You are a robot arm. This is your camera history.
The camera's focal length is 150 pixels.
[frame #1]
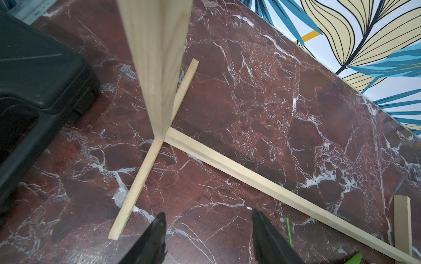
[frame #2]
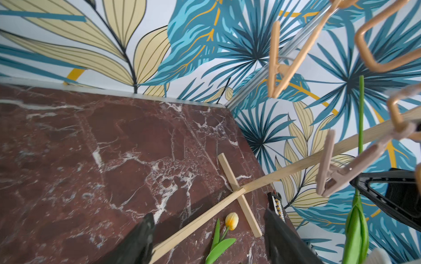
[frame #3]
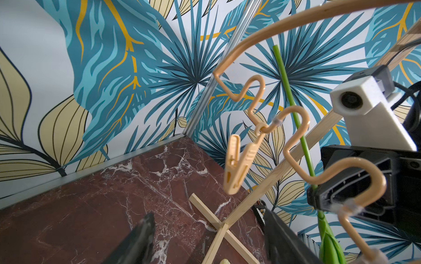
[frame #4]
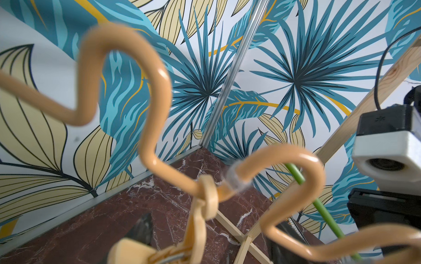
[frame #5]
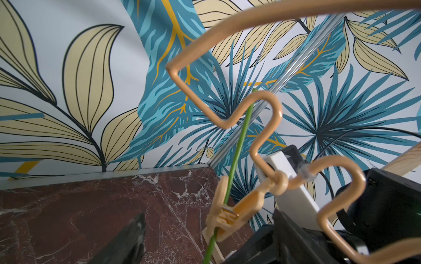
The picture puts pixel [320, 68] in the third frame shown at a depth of 55.7 centimeters.
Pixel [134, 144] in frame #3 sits 54.9 centimeters from the camera.
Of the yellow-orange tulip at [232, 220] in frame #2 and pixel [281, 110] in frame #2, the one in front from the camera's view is the yellow-orange tulip at [232, 220] in frame #2.
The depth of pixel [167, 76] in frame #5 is 36.8 centimeters.
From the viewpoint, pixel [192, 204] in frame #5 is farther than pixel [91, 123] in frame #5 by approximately 21.4 centimeters.
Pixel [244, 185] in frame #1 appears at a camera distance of 27.3 centimeters.
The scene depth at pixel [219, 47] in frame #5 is 40.7 centimeters.
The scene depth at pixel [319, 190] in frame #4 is 6.7 centimeters.
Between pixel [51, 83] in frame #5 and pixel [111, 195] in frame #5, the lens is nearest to pixel [51, 83] in frame #5.
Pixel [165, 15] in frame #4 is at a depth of 33.5 centimeters.
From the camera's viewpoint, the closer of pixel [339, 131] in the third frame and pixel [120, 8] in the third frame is pixel [120, 8] in the third frame.
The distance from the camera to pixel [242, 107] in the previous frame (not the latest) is 73.2 centimeters.
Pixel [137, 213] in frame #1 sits 21.3 centimeters from the camera.
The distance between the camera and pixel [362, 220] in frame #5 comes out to 16.1 centimeters.
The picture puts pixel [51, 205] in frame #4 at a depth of 33.3 centimeters.
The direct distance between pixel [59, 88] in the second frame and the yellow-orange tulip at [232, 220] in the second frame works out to 51.0 centimeters.
